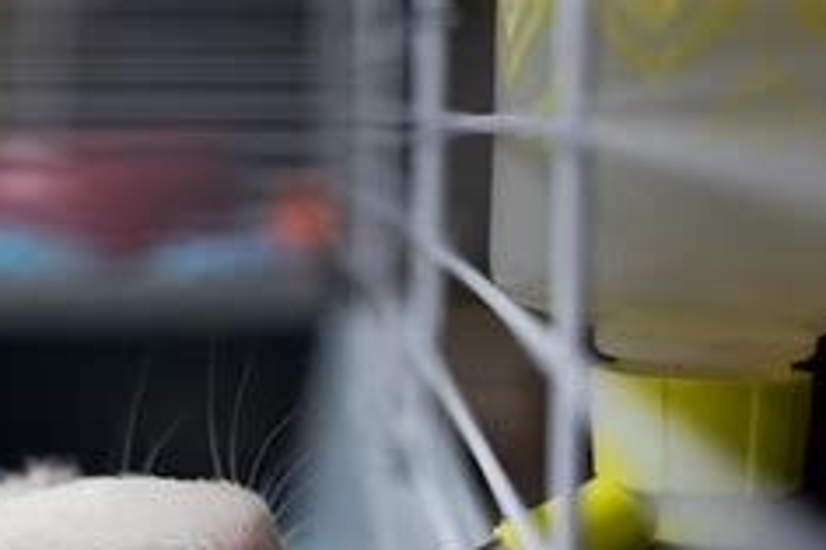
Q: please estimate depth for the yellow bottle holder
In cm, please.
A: 48.1
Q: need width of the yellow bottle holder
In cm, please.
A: 3.5
